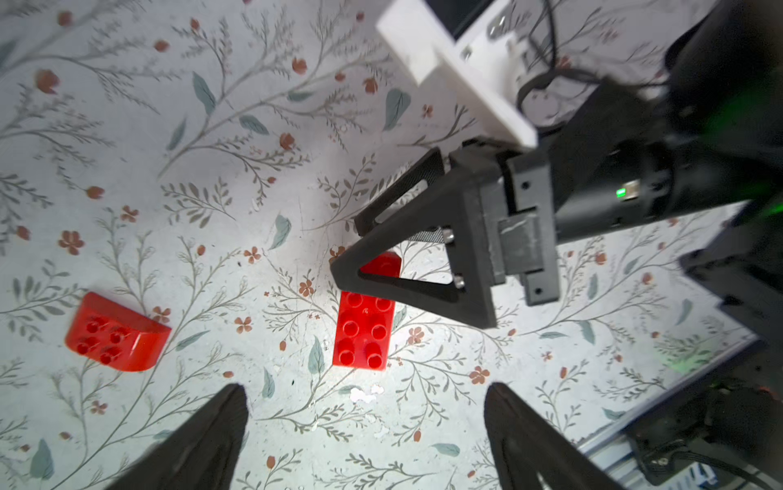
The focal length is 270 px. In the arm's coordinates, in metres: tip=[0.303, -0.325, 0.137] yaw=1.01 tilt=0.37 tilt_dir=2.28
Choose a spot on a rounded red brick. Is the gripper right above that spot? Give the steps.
Rounded red brick: at (116, 332)
Spot straight below the gripper: (355, 289)
Error right in the image ≈ -0.164 m
Error up in the image ≈ -0.018 m
Image right, in the arm's axes = (cos(yaw), sin(yaw)) = (cos(1.01), sin(1.01)) = (0.532, 0.847)
Image up, in the arm's axes = (-sin(yaw), cos(yaw)) = (-0.847, 0.532)
Move = error right × image right + error up × image up = -0.164 × (0.532, 0.847) + (-0.018) × (-0.847, 0.532) = (-0.072, -0.148) m
Goal = tip + move = (0.303, -0.325) + (-0.072, -0.148) = (0.231, -0.473) m
Length of the move = √((-0.072)² + (-0.148)²) = 0.165 m
Lined up (within 0.02 m)? 0.165 ≥ 0.02, so no
